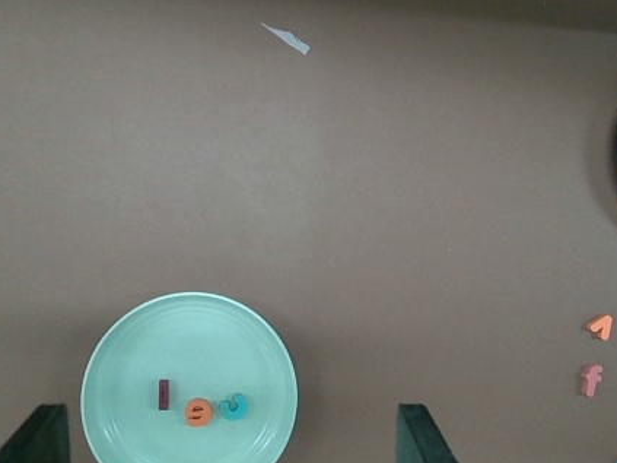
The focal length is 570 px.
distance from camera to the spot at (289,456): 56.3 centimetres
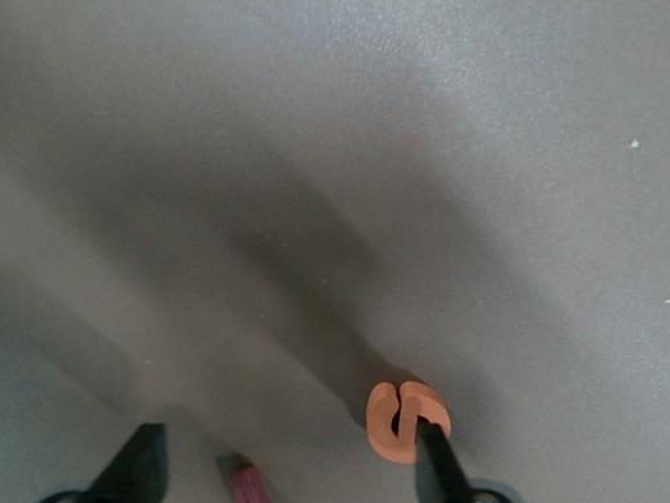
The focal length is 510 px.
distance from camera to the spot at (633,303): 14.9 centimetres
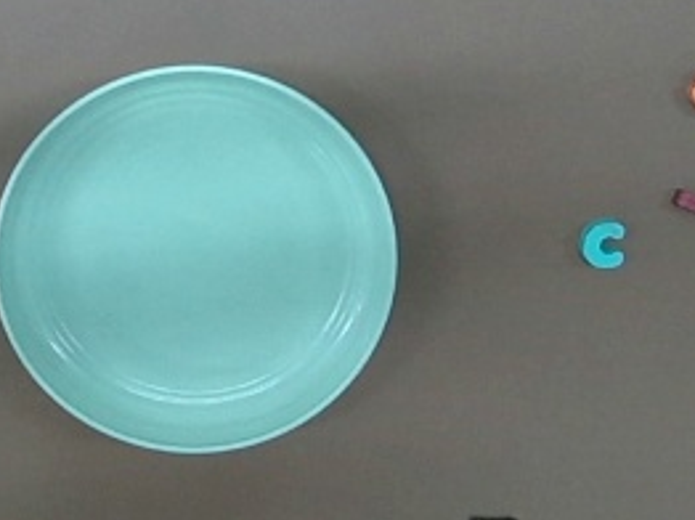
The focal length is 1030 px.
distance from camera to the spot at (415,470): 57.7 centimetres
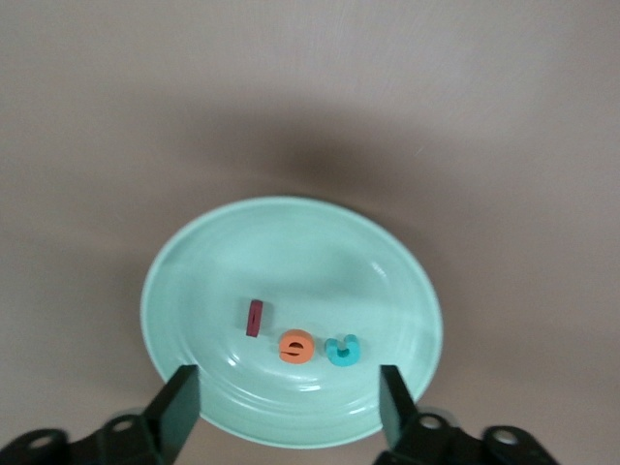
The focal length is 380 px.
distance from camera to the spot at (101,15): 21.0 centimetres
